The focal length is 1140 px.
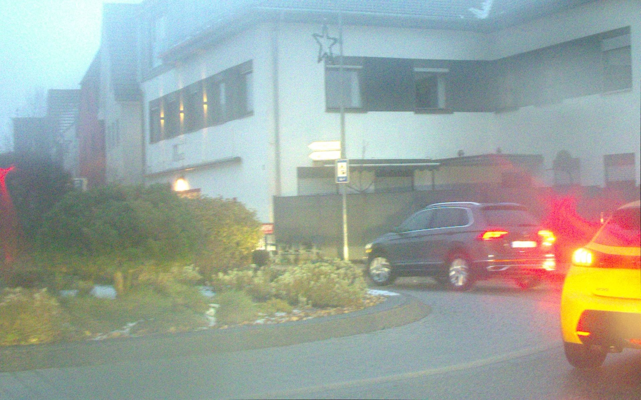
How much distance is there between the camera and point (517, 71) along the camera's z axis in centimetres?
3691

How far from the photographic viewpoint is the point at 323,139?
32.1 m

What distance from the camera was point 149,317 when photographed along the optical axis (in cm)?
1097

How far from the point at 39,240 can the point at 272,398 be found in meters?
5.89

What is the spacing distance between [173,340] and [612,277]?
3.88 metres

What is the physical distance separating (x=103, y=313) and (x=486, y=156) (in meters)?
27.3

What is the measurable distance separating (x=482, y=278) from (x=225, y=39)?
65.3 feet

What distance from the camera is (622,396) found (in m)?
8.34

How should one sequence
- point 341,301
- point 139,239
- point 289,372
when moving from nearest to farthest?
1. point 289,372
2. point 139,239
3. point 341,301

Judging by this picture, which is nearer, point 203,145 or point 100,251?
point 100,251

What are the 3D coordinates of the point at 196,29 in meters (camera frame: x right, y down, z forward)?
(-4.65, -6.28, 43.53)

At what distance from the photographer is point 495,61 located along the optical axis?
122 ft

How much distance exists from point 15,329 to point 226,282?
3.60 metres

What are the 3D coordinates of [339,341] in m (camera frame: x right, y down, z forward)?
(0.21, 1.40, 11.03)

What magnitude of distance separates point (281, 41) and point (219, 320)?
78.2ft

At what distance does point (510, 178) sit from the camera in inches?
1458

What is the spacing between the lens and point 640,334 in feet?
27.4

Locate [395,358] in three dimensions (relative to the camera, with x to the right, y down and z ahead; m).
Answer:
(0.67, 1.42, 10.02)

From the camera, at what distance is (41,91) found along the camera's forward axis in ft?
195

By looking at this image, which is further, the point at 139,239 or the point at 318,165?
the point at 318,165

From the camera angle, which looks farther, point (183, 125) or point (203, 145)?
point (183, 125)

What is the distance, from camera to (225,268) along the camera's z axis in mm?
14243

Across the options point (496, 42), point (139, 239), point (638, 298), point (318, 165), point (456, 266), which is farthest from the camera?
point (496, 42)
